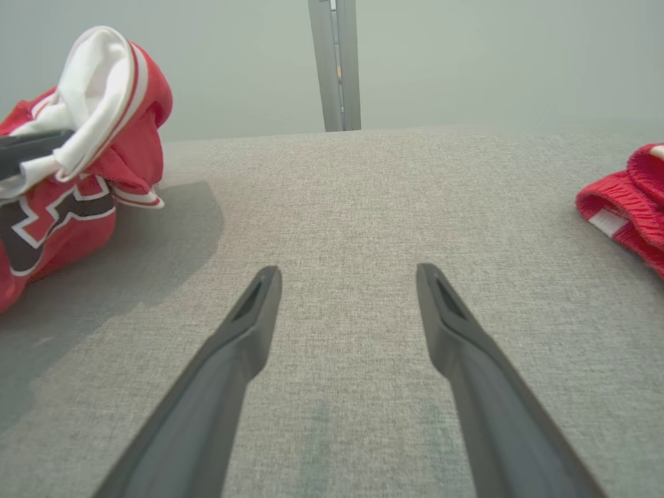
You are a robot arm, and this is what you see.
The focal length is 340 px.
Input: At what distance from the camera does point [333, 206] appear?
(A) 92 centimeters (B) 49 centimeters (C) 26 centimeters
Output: C
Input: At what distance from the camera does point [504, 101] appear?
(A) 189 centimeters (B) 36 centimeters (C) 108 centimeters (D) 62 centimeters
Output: D
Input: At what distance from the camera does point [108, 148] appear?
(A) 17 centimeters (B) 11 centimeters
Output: A
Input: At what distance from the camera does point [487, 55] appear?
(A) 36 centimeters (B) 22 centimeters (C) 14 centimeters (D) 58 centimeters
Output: D
